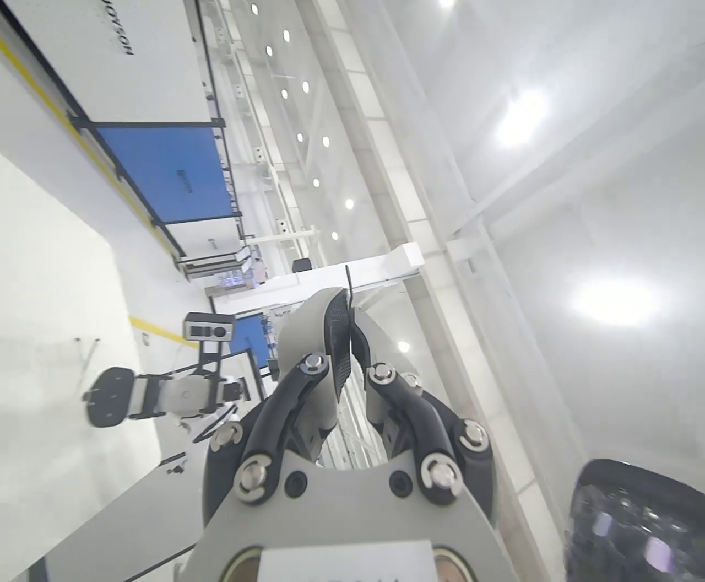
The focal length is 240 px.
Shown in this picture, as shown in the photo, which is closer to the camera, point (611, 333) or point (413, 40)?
point (611, 333)

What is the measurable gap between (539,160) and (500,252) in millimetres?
981

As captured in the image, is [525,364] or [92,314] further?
[525,364]

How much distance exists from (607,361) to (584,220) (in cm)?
129.4

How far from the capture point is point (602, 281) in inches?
84.41

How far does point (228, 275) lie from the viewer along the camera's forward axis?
3365 millimetres

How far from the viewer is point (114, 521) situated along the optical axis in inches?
42.13

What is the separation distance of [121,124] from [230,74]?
14.155 ft

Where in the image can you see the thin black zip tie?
(347, 278)

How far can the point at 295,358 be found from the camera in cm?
9.9

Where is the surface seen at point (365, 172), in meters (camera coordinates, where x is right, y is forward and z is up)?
(0.322, 3.900, 1.975)

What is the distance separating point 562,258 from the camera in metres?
2.383

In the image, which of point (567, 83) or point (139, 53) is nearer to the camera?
point (139, 53)

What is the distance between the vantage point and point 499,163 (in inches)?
105.22

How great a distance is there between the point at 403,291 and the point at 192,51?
3346mm

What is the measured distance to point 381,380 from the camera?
3.36 inches

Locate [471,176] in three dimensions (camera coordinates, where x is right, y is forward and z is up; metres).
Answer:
(1.542, 2.984, 1.454)

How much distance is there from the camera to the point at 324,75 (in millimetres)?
3964
